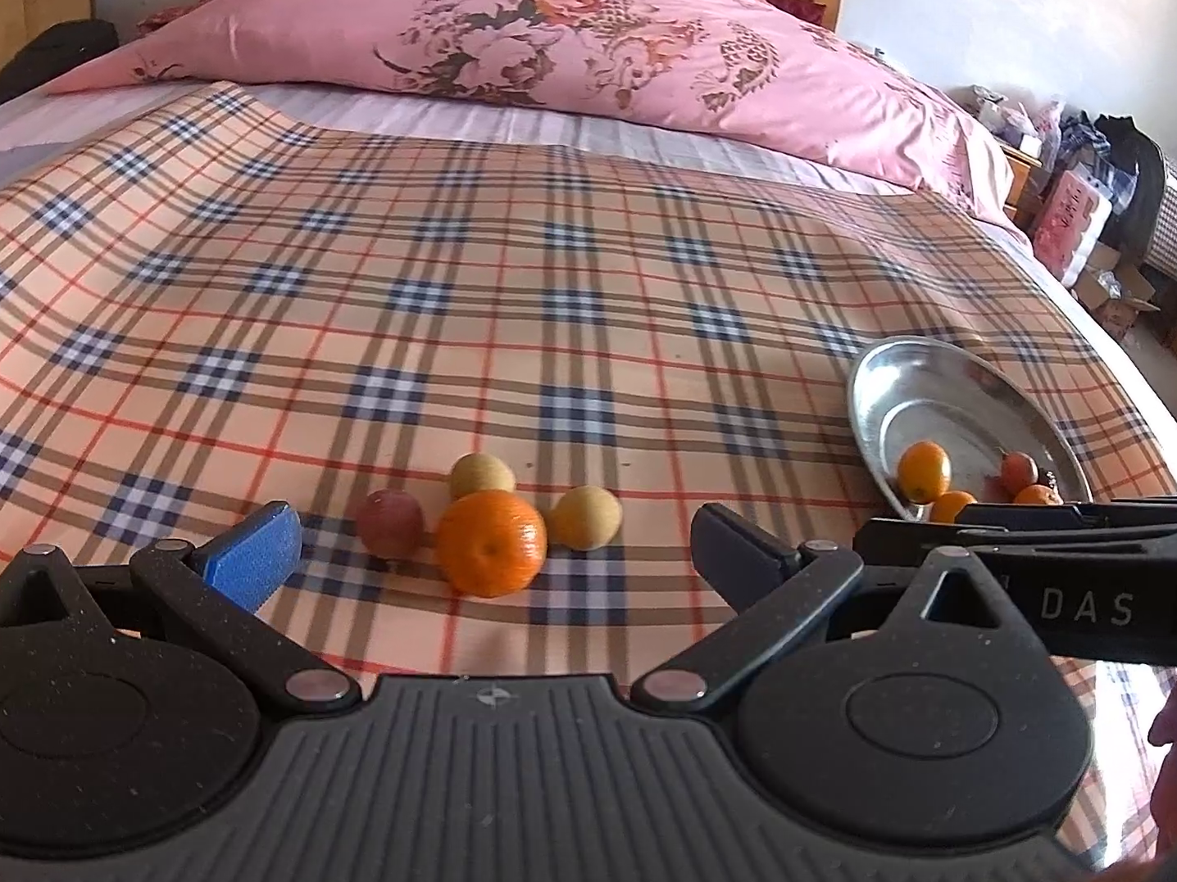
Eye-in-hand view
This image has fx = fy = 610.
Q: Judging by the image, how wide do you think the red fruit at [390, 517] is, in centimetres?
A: 2.8
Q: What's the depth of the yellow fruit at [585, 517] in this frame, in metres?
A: 0.244
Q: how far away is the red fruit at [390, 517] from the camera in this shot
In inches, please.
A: 9.3
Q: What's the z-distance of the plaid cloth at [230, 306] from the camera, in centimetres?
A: 36.5
